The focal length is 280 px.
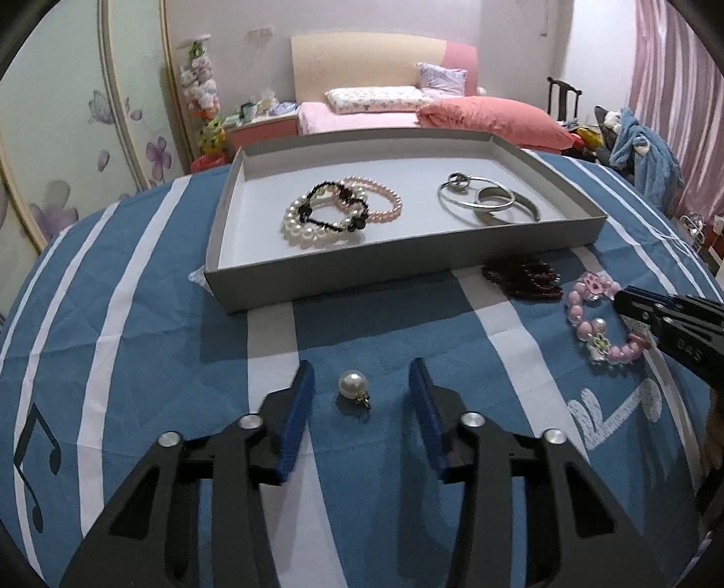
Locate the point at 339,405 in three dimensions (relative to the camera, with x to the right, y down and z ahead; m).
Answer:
(-0.010, 0.051, 0.122)

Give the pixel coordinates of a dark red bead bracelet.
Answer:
[523,278]

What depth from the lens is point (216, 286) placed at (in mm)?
137

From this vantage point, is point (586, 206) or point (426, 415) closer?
point (426, 415)

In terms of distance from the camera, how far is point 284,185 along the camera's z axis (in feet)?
0.833

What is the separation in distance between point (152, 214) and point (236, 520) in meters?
0.320

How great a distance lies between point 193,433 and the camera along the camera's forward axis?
0.352 feet

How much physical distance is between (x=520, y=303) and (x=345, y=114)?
1.686 meters

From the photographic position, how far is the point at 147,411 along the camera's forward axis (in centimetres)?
11.1

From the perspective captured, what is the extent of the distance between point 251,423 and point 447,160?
0.329 m

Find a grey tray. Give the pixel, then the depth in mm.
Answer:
(399,268), 162 mm

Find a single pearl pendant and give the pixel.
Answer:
(352, 385)

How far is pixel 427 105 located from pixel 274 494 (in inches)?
62.98

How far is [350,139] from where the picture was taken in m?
0.284

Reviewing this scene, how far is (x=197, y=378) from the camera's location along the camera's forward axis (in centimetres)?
12.7

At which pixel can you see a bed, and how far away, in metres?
(409, 107), 1.483 metres

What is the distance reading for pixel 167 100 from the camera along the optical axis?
1.224 meters

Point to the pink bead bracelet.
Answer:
(597, 327)

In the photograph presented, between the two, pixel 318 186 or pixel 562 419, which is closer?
pixel 562 419

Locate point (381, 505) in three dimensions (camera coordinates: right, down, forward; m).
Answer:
(0.008, 0.086, 0.092)

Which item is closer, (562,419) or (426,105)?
(562,419)

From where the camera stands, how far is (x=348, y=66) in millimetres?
1531
